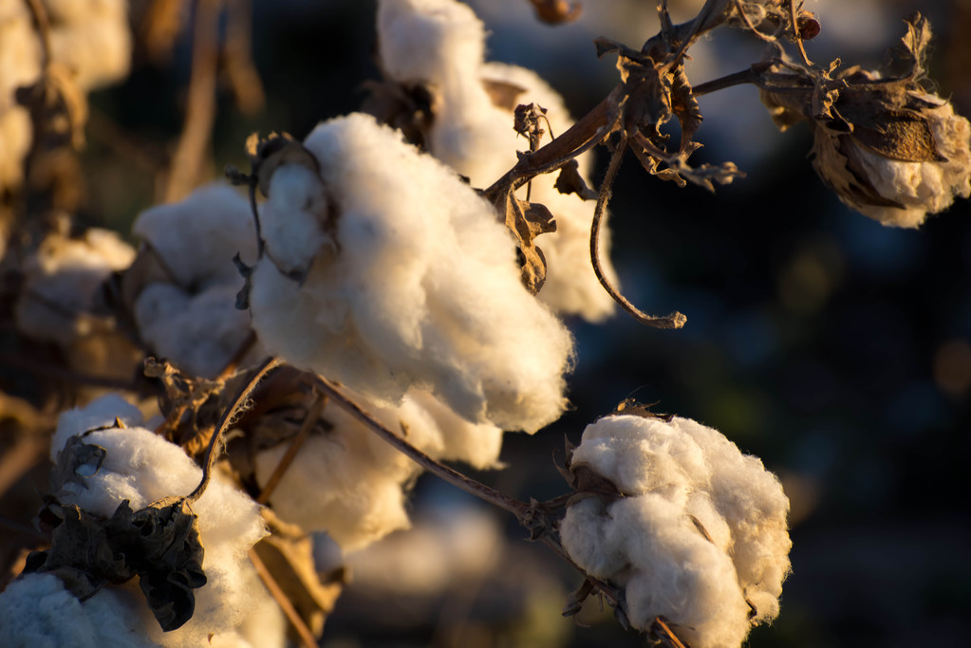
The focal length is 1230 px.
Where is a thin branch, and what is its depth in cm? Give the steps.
Location: (420, 455)
Edge pixels: (313, 383), (521, 517)
Span in pixels = sqrt((521 - 313)^2 + (517 - 383)^2) = 247 px
Physical span ≈ 6.6 cm
Distance = focal length * physical span / span in pixels = 1230 * 6.6 / 247 = 32.9 cm
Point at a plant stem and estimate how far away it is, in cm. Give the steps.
Location: (228, 420)
Edge pixels: (187, 499), (267, 358)
Span in pixels = sqrt((267 - 187)^2 + (499 - 358)^2) = 162 px
Physical span ≈ 4.3 cm
Distance = focal length * physical span / span in pixels = 1230 * 4.3 / 162 = 32.6 cm
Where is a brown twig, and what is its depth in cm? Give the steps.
Location: (594, 249)
Edge pixels: (618, 142), (643, 323)
Span in pixels = sqrt((643 - 618)^2 + (323 - 142)^2) = 183 px
Physical span ≈ 4.7 cm
Distance = focal length * physical span / span in pixels = 1230 * 4.7 / 183 = 31.6 cm
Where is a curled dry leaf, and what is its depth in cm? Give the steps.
Location: (129, 555)
Edge pixels: (32, 553), (201, 566)
Span in pixels = sqrt((201 - 32)^2 + (566 - 553)^2) = 169 px
Physical span ≈ 4.3 cm
Distance = focal length * physical span / span in pixels = 1230 * 4.3 / 169 = 31.3 cm
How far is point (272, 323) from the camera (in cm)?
28.7
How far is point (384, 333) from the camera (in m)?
0.282
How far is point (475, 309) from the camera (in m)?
0.287
